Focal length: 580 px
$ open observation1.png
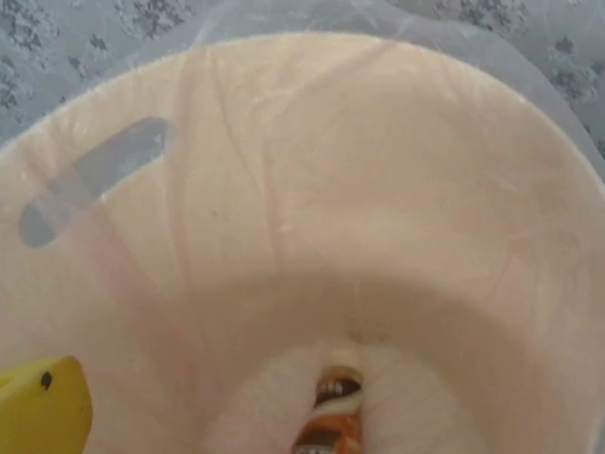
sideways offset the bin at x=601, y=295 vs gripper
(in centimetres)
right by 8.2 cm
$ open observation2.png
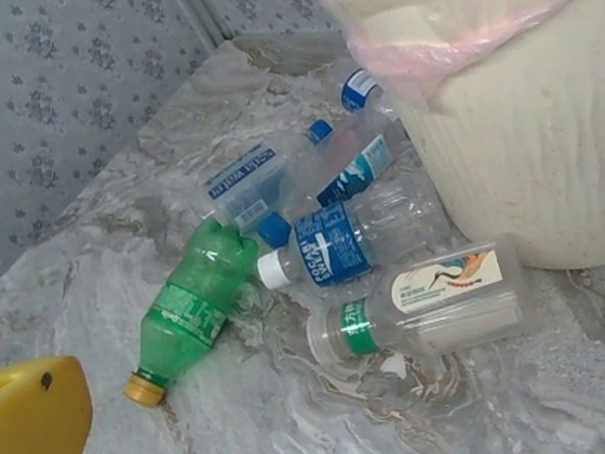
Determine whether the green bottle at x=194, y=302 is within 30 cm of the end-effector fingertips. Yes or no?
no
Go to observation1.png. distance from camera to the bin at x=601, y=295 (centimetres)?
approx. 20.2 cm
